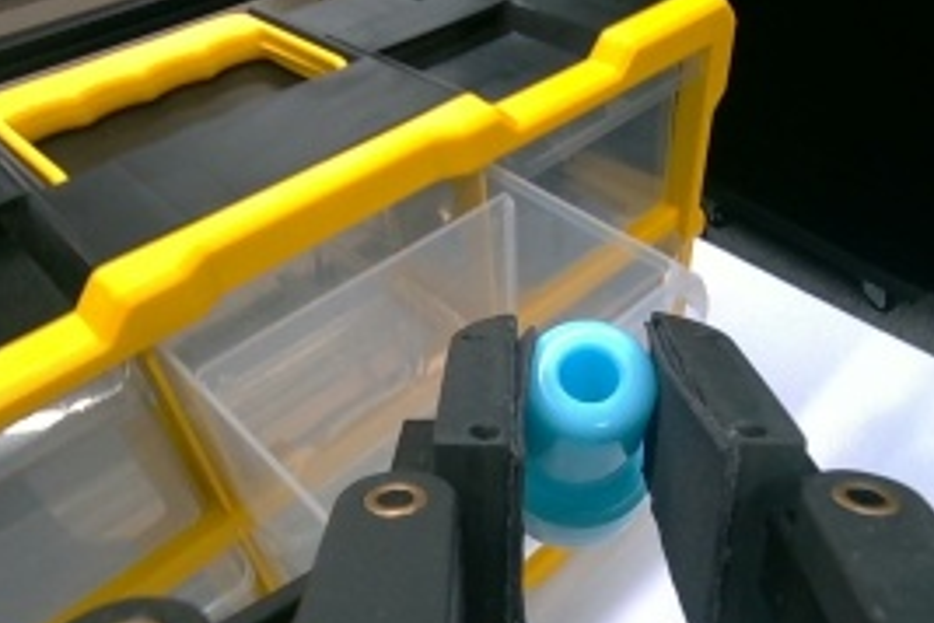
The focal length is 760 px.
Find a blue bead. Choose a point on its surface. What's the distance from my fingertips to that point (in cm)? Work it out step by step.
Where the fingertips would meet: pixel (569, 386), depth: about 11.4 cm
Blue bead: pixel (592, 386), depth: about 10.0 cm
Ahead = object depth - fingertip depth = 10.0 - 11.4 = -1.4 cm
Right of the fingertips: about 0.2 cm
Down from the fingertips: about -0.1 cm
Distance = sqrt(ahead^2 + right^2 + down^2) = sqrt((-1.4)^2 + 0.2^2 + (-0.1)^2) = 1.4 cm
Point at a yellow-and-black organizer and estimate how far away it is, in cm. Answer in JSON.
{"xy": [33, 274], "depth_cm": 19.8}
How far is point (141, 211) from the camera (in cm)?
20.4
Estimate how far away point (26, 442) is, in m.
0.178
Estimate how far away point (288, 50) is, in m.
0.293
